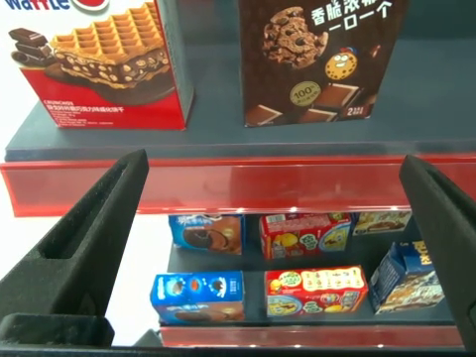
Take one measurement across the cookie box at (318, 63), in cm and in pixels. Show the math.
Actual size ≈ 8.1 cm
Endpoints: (241, 63), (388, 63)
Apparent size = 388 − 241 = 147 px
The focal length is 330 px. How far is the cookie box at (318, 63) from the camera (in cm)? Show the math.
Depth = focal length × actual size ÷ apparent size = 330 × 8.1 ÷ 147 = 18.2 cm
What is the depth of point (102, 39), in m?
0.174
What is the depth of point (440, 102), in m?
0.229
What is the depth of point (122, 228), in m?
0.103
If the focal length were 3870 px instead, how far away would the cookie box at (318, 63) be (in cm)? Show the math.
Depth = focal length × actual size ÷ apparent size = 3870 × 8.1 ÷ 147 = 213.2 cm
